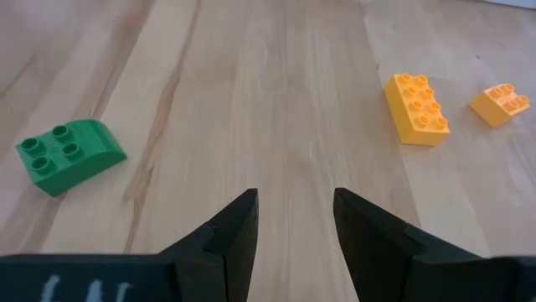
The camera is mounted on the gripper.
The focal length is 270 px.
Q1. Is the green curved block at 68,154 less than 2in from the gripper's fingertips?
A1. No.

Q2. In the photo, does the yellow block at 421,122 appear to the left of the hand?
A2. No.

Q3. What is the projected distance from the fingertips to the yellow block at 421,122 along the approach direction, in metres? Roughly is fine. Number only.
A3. 0.10

